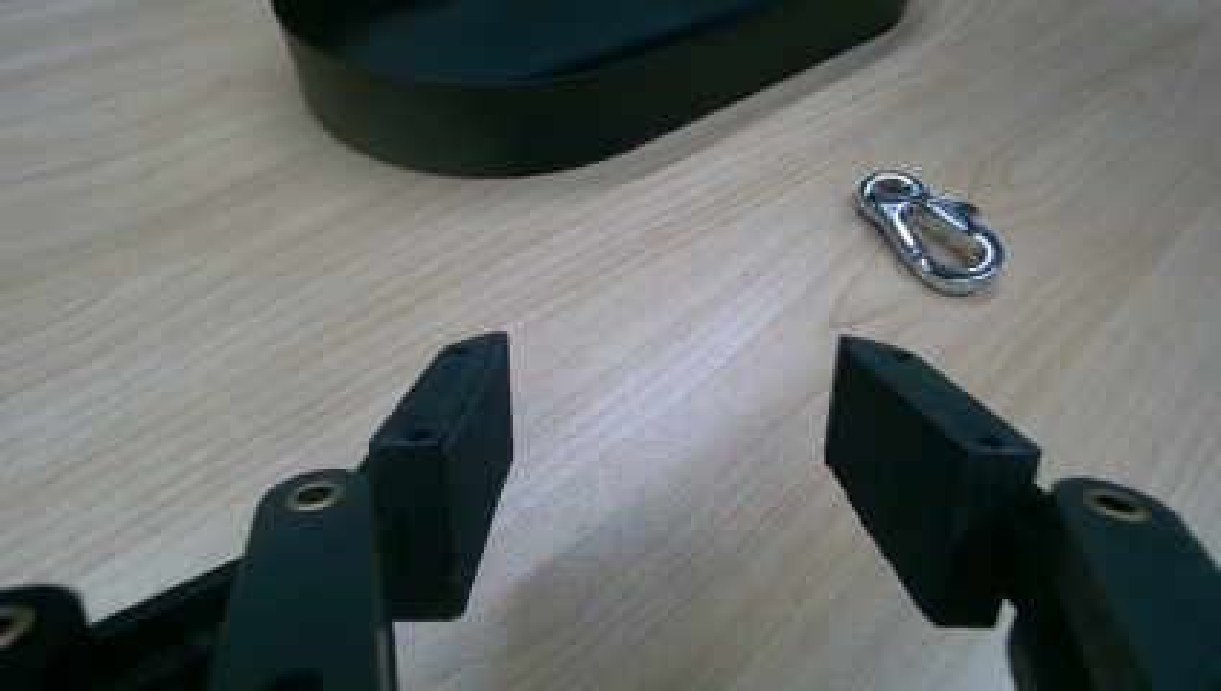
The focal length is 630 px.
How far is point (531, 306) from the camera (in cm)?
16.4
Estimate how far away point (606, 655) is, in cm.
11.1
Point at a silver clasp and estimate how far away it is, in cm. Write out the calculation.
Location: (891, 197)
Edge pixels: (899, 253), (958, 202)
Apparent size = √((958 - 899)² + (253 - 202)²) = 78 px
Real size ≈ 2.3 cm
Depth = focal length × real size / apparent size = 630 × 2.3 / 78 = 18.6 cm
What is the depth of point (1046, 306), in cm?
17.0
